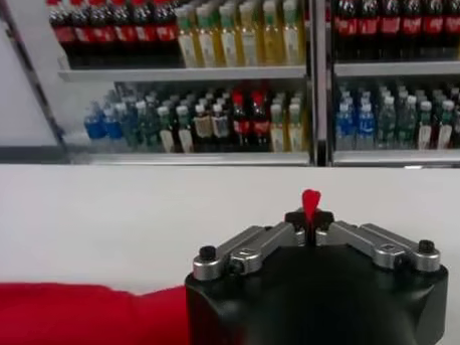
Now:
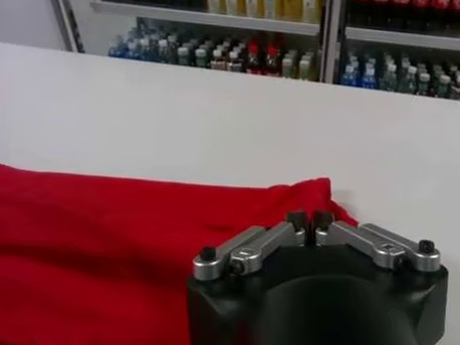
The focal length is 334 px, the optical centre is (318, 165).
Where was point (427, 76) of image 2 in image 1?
[428, 105]
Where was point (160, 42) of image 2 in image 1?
[137, 104]
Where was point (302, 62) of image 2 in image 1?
[292, 107]
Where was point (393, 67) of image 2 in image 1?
[390, 100]
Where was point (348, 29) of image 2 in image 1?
[336, 66]
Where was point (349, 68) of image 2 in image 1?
[343, 107]
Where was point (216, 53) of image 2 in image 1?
[199, 109]
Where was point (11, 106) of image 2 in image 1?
out of view
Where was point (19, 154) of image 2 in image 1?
out of view
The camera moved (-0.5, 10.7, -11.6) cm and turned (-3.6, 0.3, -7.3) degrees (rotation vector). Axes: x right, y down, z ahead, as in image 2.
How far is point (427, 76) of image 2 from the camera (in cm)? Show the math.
Match in image 1: (428, 105)
Lens distortion: small
Corrected for the turn = (428, 105) rotated by (3.6, -0.3, 7.3) degrees = (436, 98)
Parallax in y = 98 - 76 = 22 px
Pixels from centre = 98 - 165 = -67 px
Depth = (focal length · move down - pixels from centre · move ahead) / parallax = (334 · 10.7 - (-67) · (-11.6)) / 22 = (3573.8 - 777.2) / 22 = 2796.6 / 22 = 127.1 cm
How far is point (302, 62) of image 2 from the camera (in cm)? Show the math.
Match in image 1: (292, 107)
Lens distortion: small
Corrected for the turn = (292, 107) rotated by (3.6, -0.3, 7.3) degrees = (299, 82)
Parallax in y = 82 - 62 = 20 px
Pixels from centre = 82 - 165 = -83 px
Depth = (focal length · move down - pixels from centre · move ahead) / parallax = (334 · 10.7 - (-83) · (-11.6)) / 20 = (3573.8 - 962.8) / 20 = 2611 / 20 = 130.6 cm
